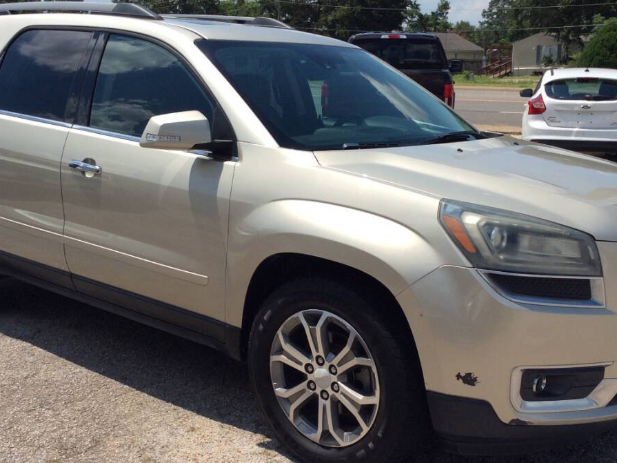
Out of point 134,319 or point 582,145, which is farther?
point 582,145

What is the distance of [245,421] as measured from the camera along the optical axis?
383 centimetres

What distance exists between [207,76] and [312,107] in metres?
0.52

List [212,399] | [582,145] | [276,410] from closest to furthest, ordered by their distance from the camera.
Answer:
1. [276,410]
2. [212,399]
3. [582,145]

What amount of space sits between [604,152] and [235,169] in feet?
29.7

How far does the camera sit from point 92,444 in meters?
3.56

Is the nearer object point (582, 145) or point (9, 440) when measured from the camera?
point (9, 440)

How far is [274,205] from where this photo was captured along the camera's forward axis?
10.9 ft

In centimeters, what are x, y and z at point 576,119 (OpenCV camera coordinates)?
(375, -157, 1151)

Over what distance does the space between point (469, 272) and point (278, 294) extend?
855mm

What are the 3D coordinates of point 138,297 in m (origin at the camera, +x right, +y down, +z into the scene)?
(-0.83, 0.32, 3.97)

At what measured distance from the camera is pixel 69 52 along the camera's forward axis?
14.4 ft

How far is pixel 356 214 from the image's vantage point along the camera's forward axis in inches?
122

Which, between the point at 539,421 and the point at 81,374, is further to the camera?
the point at 81,374

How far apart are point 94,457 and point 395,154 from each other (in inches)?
72.0

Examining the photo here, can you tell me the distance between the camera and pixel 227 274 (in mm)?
3517

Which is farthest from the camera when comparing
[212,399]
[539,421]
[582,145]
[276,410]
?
[582,145]

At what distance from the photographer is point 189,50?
385cm

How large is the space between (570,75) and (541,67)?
188ft

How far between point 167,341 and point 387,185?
2296 mm

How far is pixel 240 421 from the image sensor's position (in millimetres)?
3823

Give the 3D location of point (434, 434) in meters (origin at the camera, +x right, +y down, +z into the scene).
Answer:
(0.49, 0.79, 3.17)

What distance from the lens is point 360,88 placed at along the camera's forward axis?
425cm
